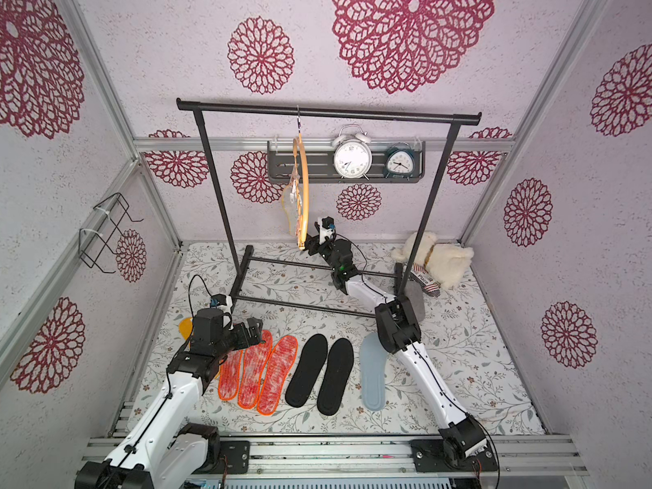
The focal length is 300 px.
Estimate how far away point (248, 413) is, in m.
0.825
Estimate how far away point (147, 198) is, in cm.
106.9
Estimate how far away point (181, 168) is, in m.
1.027
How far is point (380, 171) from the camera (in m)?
0.957
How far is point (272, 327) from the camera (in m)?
0.995
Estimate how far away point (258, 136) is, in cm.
94.2
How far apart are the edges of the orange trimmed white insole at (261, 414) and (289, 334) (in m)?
0.240
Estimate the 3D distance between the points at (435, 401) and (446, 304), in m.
0.440
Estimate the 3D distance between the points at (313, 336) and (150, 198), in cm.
74.5
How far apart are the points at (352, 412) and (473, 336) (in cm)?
47.0
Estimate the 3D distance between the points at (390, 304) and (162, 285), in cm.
86.3
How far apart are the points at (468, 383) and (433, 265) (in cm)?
39.8
